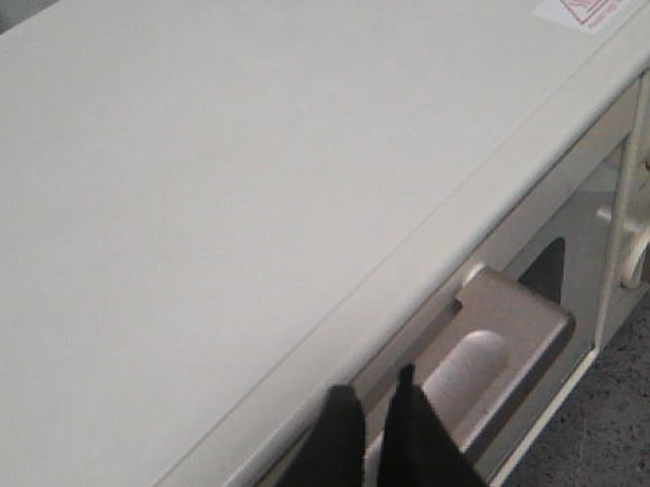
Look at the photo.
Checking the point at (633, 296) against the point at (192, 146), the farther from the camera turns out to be the point at (633, 296).
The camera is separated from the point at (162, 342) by 16.4 centimeters.
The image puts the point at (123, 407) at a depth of 15.4 centimeters.
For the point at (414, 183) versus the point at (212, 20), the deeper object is the point at (212, 20).
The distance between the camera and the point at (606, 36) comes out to 20.5 centimeters.
